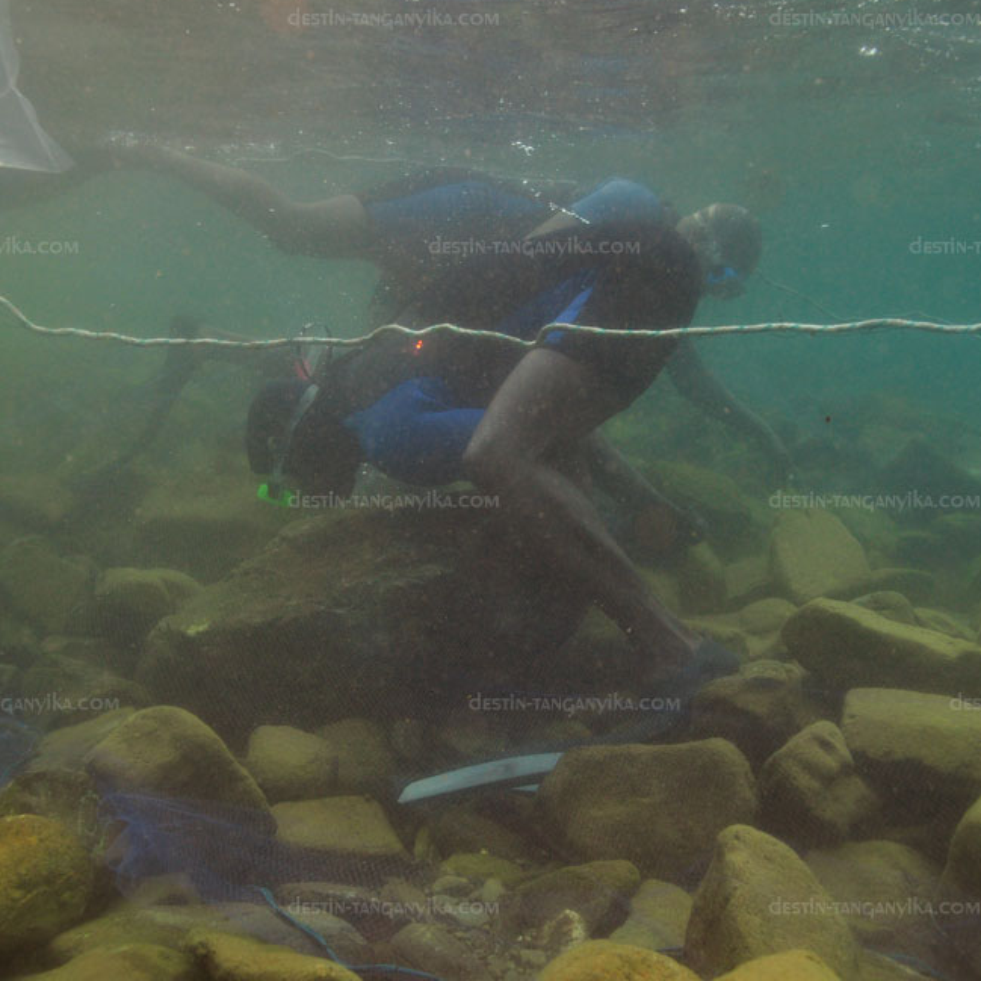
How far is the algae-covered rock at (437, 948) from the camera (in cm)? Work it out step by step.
Edge pixels: (388, 939), (488, 971)
True size ≈ 31.6 cm
Apparent size = √((488 − 388)² + (971 − 939)²) = 105 px
Focal length ≈ 690 px
Distance from the camera = focal length × true size ÷ apparent size = 690 × 31.6 ÷ 105 = 207.7 cm
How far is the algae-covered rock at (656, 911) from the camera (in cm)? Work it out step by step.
Edge pixels: (614, 930), (682, 946)
True size ≈ 23.4 cm
Apparent size = √((682 − 614)² + (946 − 930)²) = 70 px
Distance from the camera = focal length × true size ÷ apparent size = 690 × 23.4 ÷ 70 = 230.7 cm
